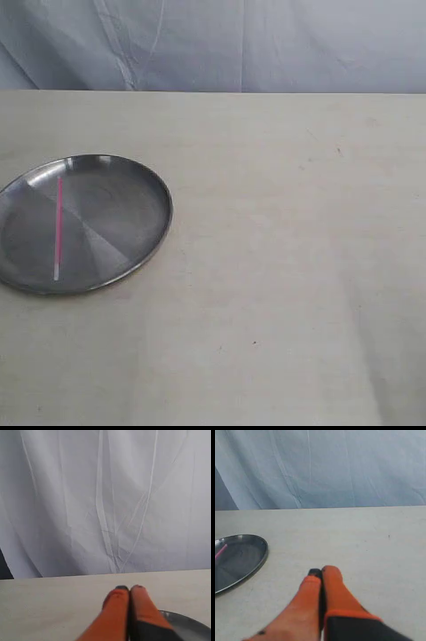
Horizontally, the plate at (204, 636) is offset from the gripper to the right.
